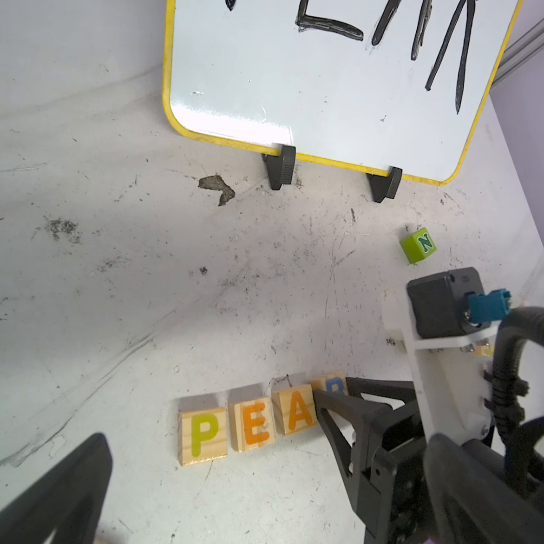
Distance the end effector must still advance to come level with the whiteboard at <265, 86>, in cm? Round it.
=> 24 cm
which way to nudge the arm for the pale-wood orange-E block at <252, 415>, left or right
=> Left
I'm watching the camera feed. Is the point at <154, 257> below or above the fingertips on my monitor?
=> Above
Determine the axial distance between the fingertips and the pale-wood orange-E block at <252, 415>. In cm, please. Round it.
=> 10 cm
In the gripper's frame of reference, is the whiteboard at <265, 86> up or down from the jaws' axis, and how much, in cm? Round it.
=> Up by 10 cm
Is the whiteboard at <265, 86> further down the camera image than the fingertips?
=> No
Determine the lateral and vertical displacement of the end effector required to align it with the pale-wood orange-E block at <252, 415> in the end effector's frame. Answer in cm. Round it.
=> Left by 1 cm and down by 10 cm
